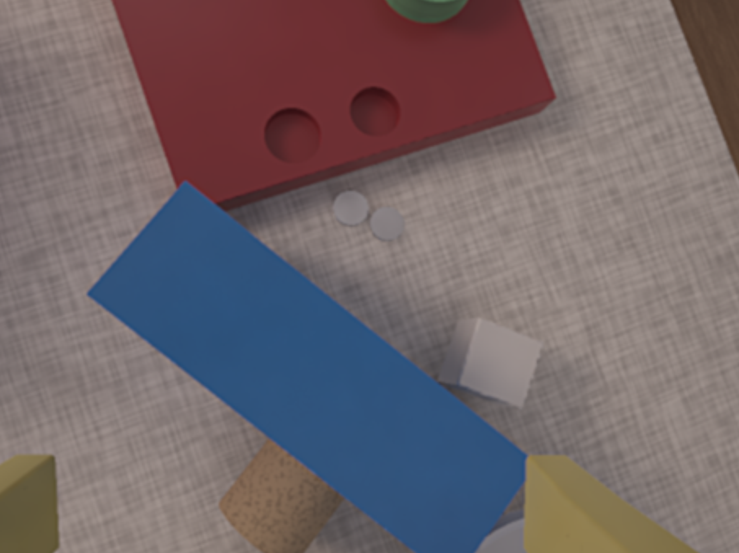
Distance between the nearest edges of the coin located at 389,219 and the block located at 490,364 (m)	0.054
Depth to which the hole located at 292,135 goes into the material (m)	0.008
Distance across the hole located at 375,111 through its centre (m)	0.026
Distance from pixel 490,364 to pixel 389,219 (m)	0.092
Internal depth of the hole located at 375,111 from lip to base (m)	0.009
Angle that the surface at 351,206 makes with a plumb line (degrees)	90
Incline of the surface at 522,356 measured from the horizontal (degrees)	0
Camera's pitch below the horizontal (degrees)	78
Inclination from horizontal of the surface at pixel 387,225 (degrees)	0
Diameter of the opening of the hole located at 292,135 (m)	0.028
